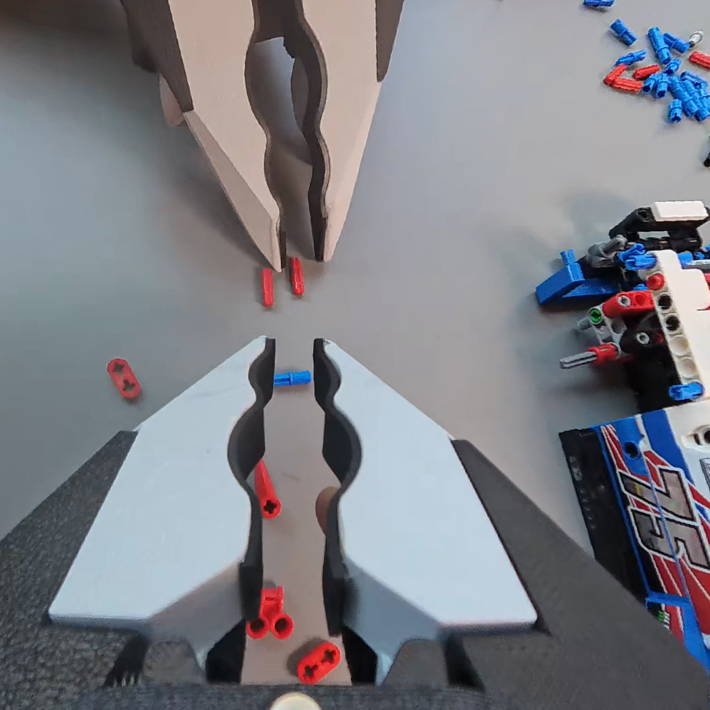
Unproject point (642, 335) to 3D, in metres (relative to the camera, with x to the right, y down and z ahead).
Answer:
(0.108, -0.006, 0.203)

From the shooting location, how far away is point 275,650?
0.152m

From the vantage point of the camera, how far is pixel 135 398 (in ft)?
0.547

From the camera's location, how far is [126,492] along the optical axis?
0.076 metres

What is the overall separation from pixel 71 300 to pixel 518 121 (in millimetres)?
228

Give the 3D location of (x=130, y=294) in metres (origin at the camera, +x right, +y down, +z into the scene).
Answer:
(-0.088, -0.022, 0.179)

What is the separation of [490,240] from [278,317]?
106 mm

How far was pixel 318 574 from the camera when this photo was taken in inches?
6.46

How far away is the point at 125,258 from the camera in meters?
0.183

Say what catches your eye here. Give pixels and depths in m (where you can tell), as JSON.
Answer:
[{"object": "blue pin", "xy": [291, 377], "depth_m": 0.180}, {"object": "pins", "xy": [267, 287], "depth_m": 0.191}, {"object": "red connector", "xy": [269, 622]}, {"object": "red axle pin", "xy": [267, 490]}, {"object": "red link", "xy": [318, 661], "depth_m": 0.151}]

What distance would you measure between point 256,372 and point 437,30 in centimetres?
23.9

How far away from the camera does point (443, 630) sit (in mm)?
62

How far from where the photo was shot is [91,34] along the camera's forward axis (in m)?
0.213

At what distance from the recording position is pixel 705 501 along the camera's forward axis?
6.66 inches
